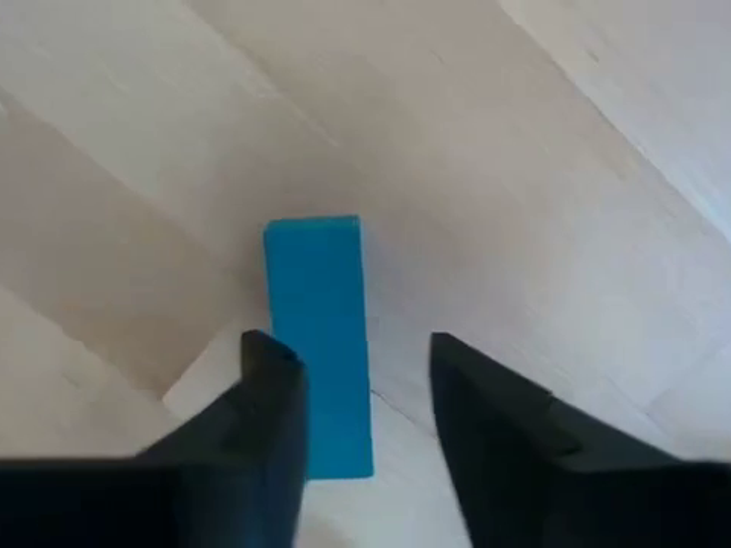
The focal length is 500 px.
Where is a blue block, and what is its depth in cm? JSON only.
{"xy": [316, 274], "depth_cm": 10.4}
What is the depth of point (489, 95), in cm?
12.3
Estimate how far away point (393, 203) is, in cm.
13.2
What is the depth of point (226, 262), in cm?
13.9
